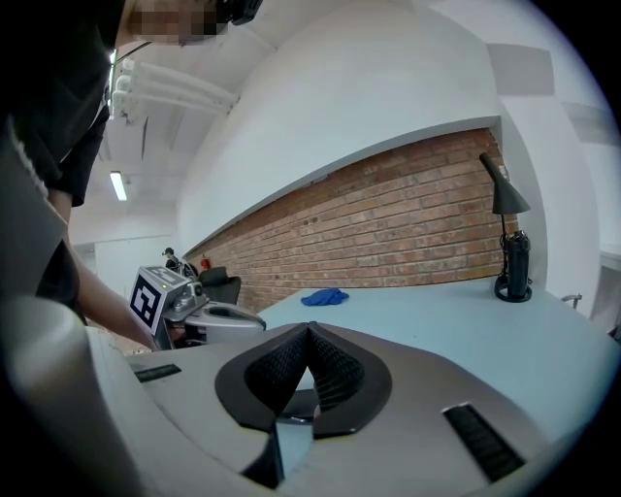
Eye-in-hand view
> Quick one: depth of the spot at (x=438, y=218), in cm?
Approximately 52.8 centimetres.
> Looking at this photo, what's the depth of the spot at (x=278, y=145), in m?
About 0.825 metres.
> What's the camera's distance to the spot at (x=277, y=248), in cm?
Around 112.1 centimetres.
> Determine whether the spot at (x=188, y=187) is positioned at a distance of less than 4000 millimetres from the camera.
Yes
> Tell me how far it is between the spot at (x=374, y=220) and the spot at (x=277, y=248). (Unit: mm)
Somewhere around 725 millimetres.
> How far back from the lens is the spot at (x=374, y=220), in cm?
70.0 centimetres or so.
